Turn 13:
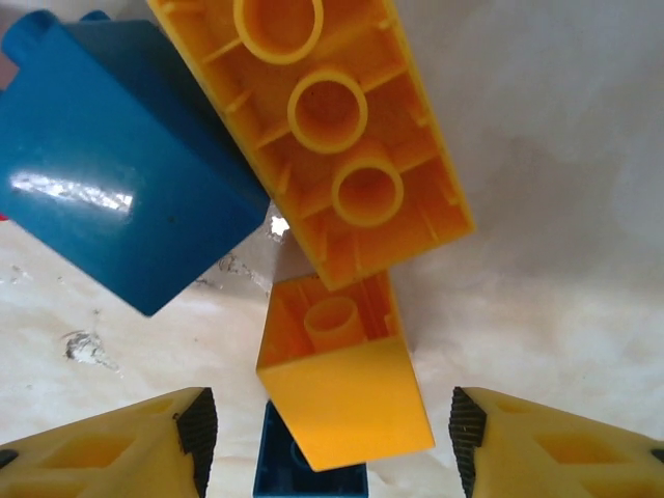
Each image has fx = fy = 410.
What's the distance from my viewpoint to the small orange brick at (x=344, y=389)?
87 millimetres

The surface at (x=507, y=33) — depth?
81 millimetres

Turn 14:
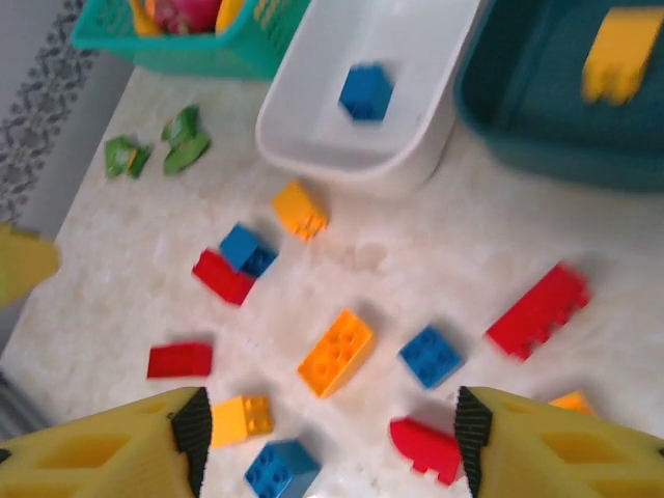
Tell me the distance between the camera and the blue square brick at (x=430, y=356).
273 millimetres

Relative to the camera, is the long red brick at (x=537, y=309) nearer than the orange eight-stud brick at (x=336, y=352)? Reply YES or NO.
YES

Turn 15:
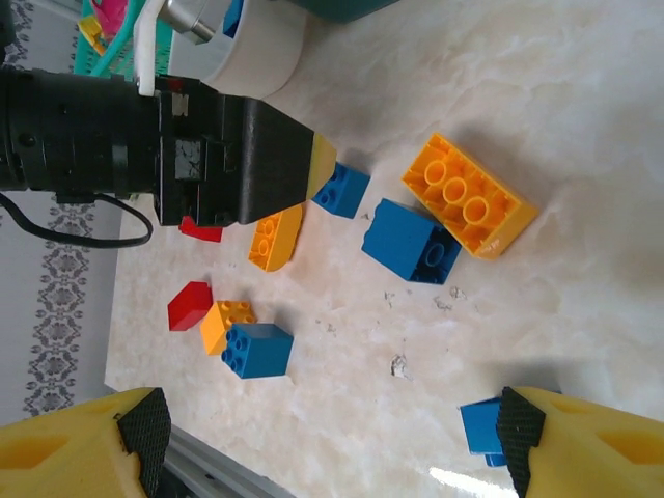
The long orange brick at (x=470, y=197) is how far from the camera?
193 millimetres

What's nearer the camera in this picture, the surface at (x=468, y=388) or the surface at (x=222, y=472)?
The surface at (x=468, y=388)

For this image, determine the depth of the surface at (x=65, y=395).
703 millimetres

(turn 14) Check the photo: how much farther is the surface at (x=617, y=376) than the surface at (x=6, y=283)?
64 millimetres

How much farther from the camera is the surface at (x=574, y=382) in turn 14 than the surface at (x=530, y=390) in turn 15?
160 millimetres

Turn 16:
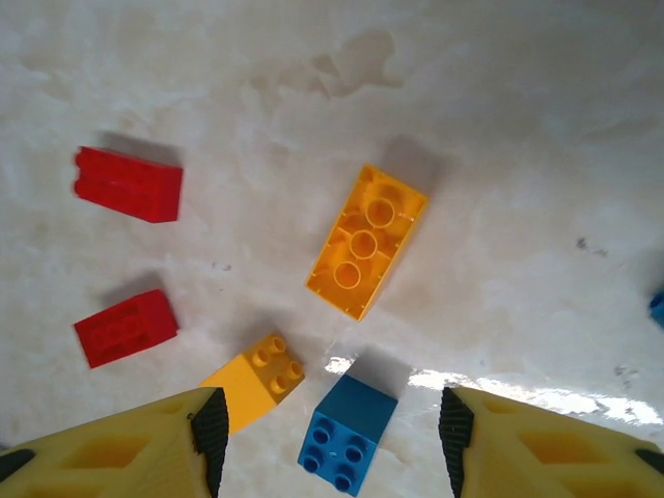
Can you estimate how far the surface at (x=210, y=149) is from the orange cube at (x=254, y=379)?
126 millimetres

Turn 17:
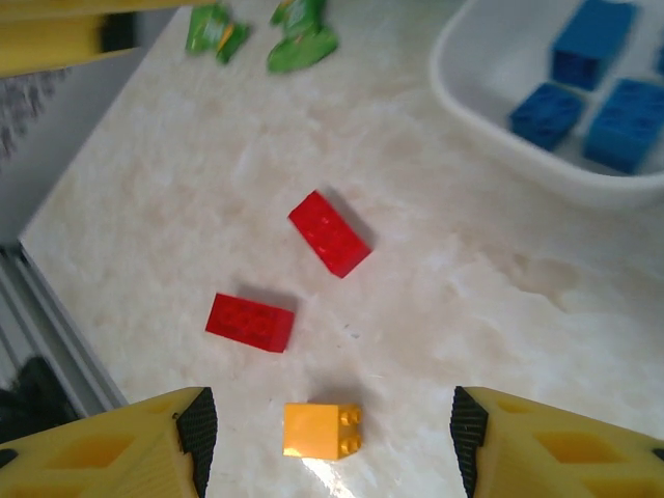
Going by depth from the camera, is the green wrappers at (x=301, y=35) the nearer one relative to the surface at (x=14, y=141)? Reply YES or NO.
YES

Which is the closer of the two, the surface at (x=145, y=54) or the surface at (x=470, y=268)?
The surface at (x=470, y=268)

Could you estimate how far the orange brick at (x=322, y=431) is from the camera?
249 millimetres

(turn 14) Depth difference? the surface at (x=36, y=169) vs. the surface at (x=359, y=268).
279 millimetres

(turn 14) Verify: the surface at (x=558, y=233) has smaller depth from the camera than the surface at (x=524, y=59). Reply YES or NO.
YES

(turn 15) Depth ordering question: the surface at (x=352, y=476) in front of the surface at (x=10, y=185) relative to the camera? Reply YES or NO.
NO

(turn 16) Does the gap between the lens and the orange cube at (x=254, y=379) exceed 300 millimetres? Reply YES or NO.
NO

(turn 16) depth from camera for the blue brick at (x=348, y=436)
178 millimetres

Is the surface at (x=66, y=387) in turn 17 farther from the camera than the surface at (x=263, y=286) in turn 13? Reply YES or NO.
YES

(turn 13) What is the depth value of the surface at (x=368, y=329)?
87 millimetres

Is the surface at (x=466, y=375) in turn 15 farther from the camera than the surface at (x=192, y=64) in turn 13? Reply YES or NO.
YES

